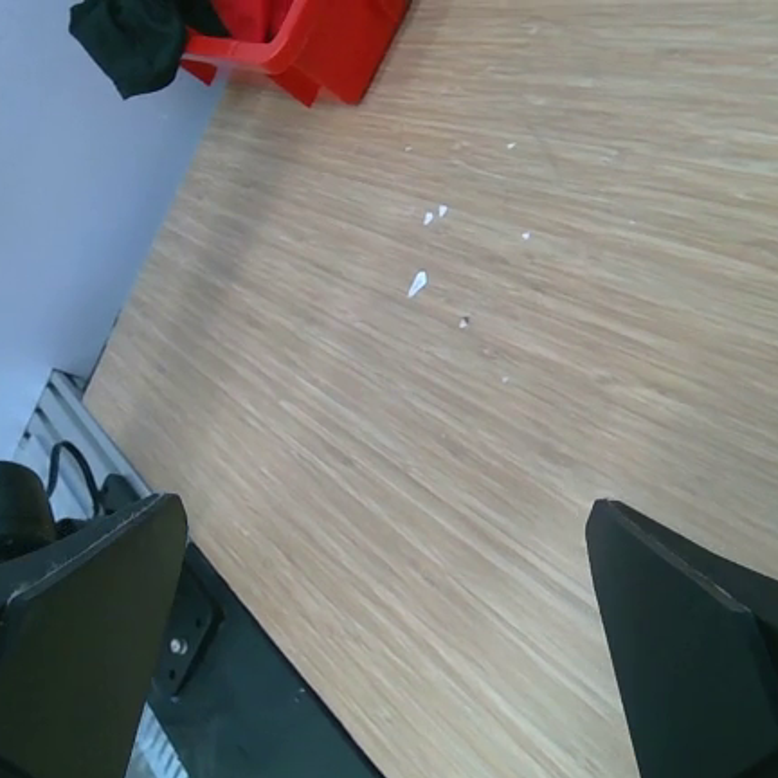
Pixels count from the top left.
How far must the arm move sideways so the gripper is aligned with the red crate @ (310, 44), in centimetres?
left by 5.0

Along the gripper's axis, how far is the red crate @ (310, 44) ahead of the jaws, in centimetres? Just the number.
37.8

